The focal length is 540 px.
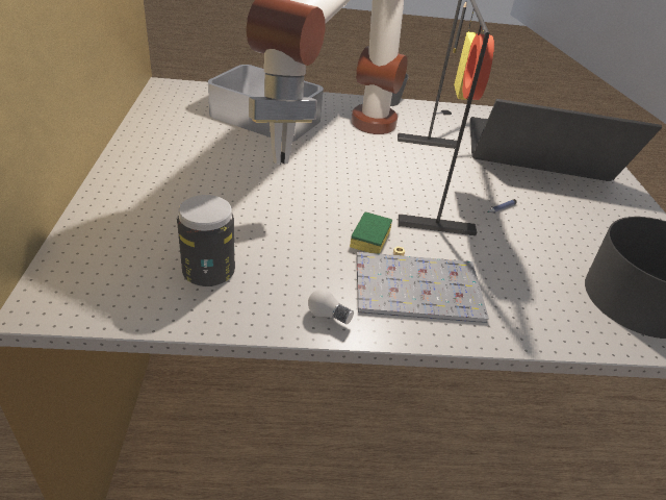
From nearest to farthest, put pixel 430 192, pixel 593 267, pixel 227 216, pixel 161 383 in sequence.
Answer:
pixel 227 216 < pixel 593 267 < pixel 430 192 < pixel 161 383

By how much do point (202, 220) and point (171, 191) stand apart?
327mm

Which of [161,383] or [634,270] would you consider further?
[161,383]

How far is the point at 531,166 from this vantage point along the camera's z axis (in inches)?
53.03

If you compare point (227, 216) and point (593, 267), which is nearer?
point (227, 216)

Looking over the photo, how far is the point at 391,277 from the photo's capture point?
37.91 inches

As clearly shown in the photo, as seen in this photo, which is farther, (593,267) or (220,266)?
(593,267)

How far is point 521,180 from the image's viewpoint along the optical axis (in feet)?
4.269

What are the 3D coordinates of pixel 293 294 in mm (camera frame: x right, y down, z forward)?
(-66, 75, 920)

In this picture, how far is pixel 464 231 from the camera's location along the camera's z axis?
109.8 centimetres

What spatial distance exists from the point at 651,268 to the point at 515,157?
16.41 inches

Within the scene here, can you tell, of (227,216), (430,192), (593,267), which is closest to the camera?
(227,216)

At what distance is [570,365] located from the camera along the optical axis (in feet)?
2.834

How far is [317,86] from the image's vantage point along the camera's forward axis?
140.5cm

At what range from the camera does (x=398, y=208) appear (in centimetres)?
115.5

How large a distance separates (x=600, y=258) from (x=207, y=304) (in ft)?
2.244

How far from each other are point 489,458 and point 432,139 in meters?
0.942

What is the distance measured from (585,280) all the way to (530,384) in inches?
36.17

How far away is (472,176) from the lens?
4.246ft

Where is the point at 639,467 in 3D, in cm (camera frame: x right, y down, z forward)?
(91.5, 64.8, 162.2)

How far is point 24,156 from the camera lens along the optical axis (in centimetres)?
87.5

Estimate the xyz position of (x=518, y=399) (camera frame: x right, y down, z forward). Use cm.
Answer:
(60.7, 48.8, 177.5)

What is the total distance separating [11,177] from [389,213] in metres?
0.686
